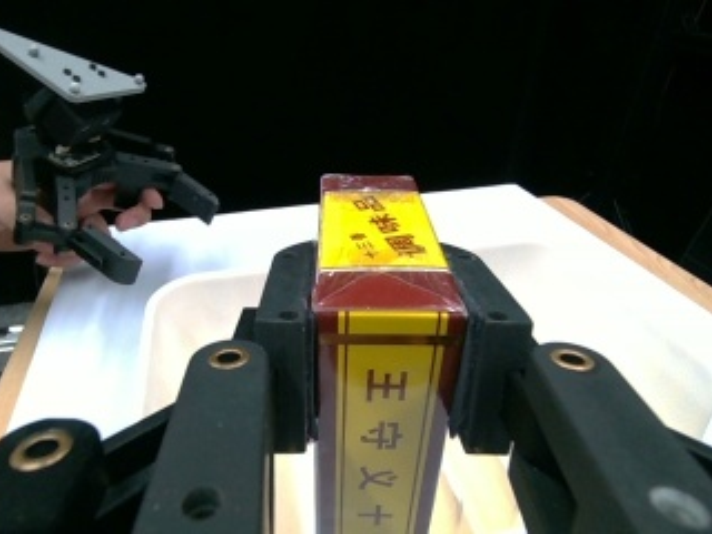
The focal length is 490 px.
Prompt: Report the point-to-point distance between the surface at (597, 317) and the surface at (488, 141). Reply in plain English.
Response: The distance of the surface at (597, 317) from the surface at (488, 141) is about 1.008m.

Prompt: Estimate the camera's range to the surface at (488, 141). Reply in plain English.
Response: By my estimate, the surface at (488, 141) is 1.192m from the camera.

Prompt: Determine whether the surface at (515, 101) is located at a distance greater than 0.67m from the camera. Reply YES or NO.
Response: YES

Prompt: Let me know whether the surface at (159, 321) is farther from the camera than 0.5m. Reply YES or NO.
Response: NO

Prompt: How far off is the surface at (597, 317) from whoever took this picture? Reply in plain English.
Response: Relative to the camera, the surface at (597, 317) sits at a depth of 0.260m.

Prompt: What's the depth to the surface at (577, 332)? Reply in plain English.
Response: The depth of the surface at (577, 332) is 0.272m.

